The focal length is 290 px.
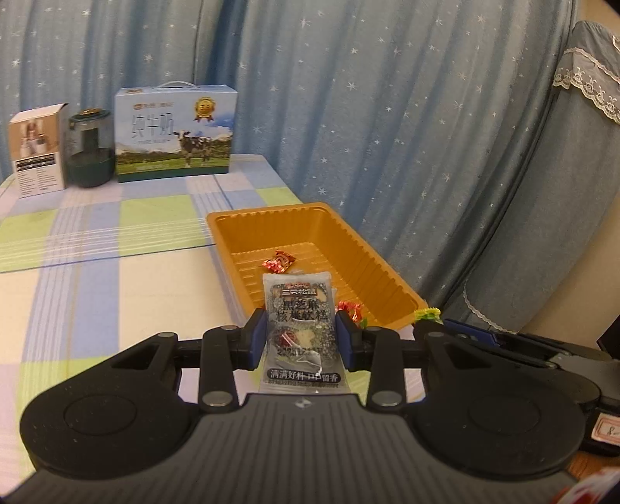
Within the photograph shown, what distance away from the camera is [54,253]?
350 mm

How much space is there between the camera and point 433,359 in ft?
0.26

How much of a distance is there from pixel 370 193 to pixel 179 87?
788 mm

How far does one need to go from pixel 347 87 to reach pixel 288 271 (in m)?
0.64

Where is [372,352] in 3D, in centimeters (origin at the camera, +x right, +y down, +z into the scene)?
(2.5, 3.8, 9.7)

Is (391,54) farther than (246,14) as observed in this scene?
Yes

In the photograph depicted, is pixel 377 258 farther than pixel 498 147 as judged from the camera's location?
No

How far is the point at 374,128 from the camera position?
907mm

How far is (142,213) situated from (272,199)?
27.6cm

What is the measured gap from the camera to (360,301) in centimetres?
42.8

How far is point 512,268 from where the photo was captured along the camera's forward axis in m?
0.91

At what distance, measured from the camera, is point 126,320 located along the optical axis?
1.018 feet

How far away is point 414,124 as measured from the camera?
92.2cm

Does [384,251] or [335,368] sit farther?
[384,251]

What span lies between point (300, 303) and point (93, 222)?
479mm

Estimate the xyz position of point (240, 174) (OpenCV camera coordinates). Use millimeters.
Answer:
(-157, -177, 698)

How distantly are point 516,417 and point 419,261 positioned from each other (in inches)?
48.41

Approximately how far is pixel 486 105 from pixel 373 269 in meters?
0.87

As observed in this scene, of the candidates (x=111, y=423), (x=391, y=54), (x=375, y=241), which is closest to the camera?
(x=111, y=423)

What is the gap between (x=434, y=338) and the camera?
9.2 centimetres

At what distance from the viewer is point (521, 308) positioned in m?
0.94

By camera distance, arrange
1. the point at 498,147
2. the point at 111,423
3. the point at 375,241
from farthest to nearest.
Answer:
1. the point at 375,241
2. the point at 498,147
3. the point at 111,423

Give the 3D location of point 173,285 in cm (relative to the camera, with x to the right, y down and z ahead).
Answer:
(-18.2, 5.7, 37.6)
